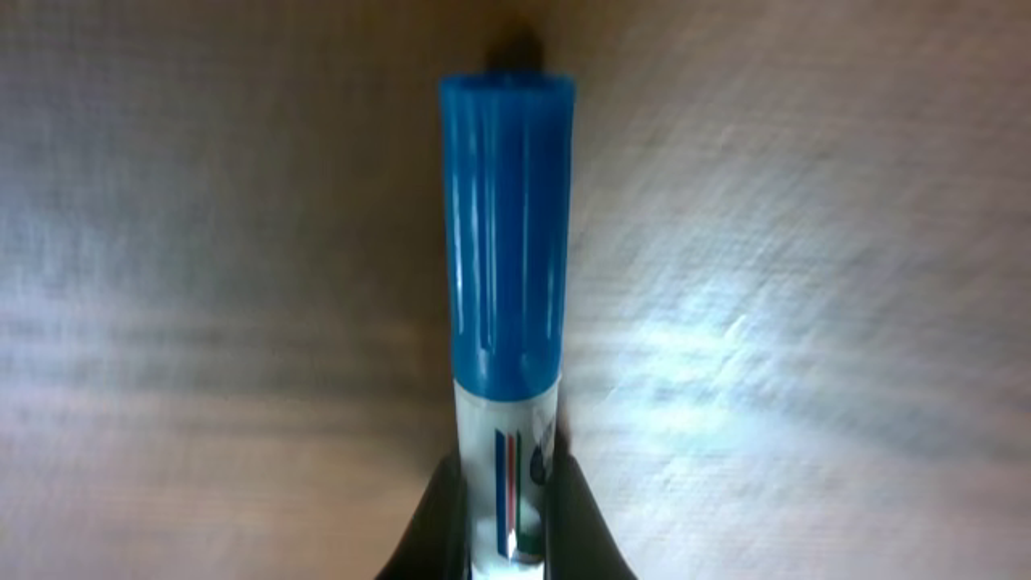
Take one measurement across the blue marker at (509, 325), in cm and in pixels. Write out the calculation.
Real span: about 1.5 cm
Opposite edges: (451, 325), (561, 325)
Span in the image = 561 - 451 = 110 px
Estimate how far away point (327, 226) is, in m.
0.074
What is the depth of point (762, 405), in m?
0.092
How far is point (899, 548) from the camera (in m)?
0.115
